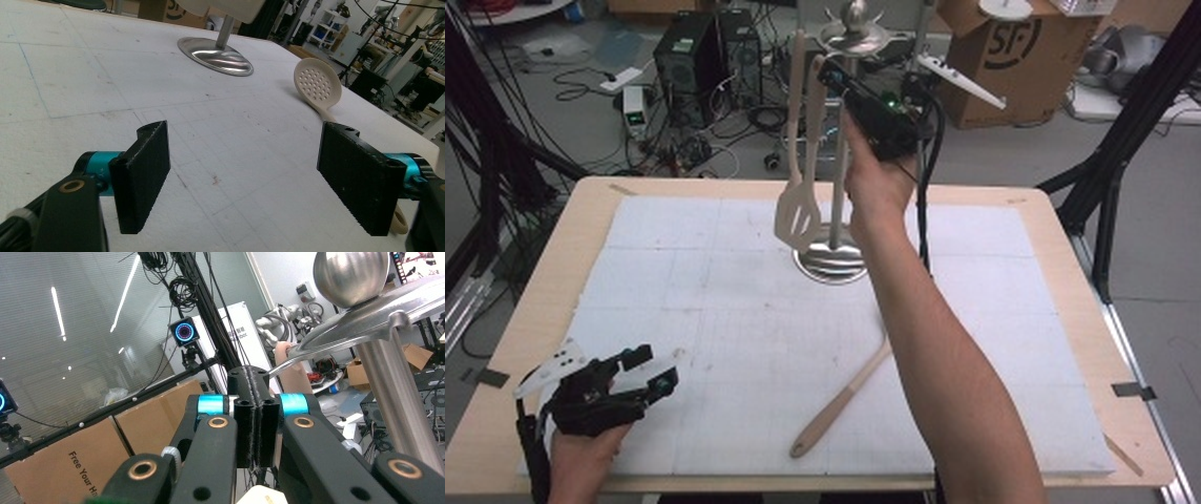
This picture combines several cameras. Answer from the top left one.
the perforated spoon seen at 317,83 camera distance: 429 millimeters
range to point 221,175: 195 millimeters
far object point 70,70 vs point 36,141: point 70,70
